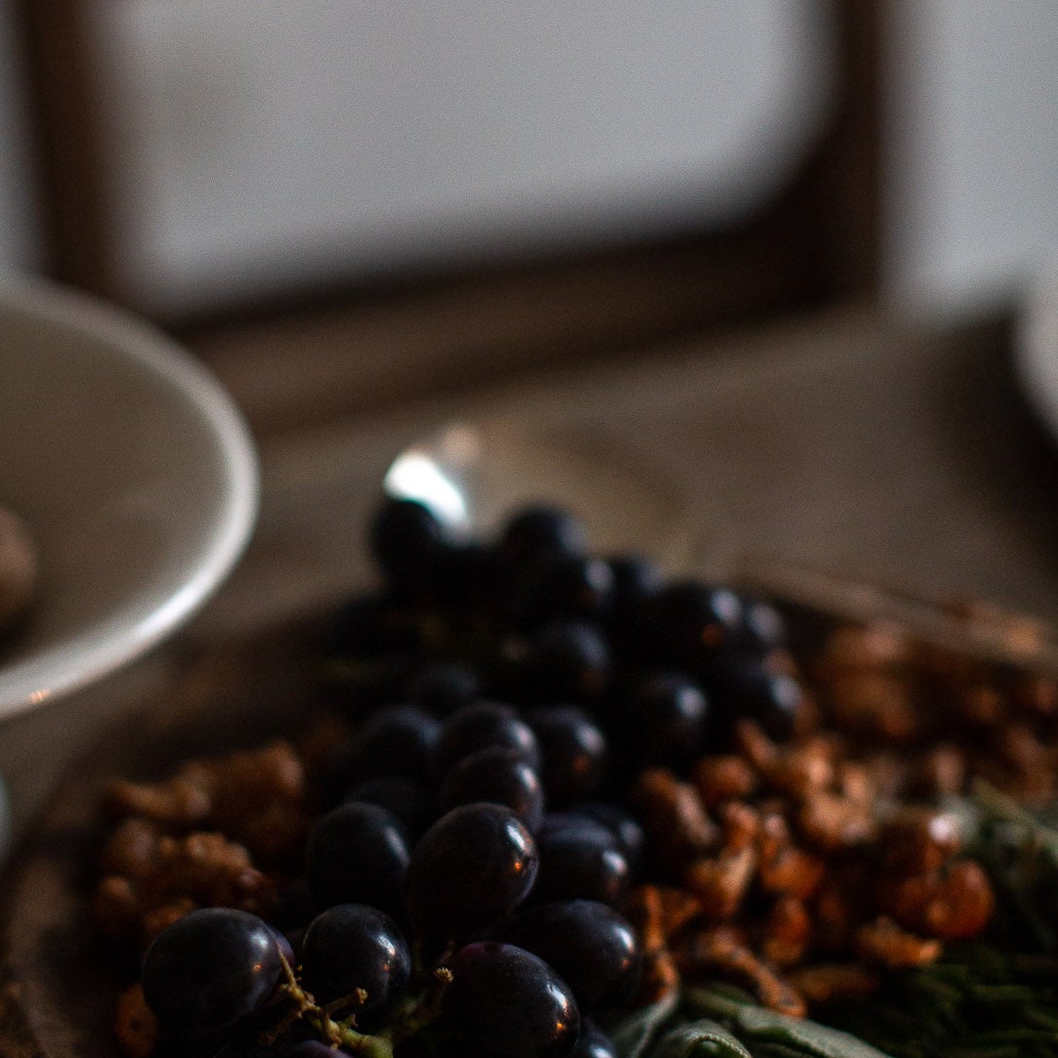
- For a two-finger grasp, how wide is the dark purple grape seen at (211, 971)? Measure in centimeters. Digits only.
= 1.8
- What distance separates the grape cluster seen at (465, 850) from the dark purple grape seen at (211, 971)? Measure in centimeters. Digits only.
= 4.6
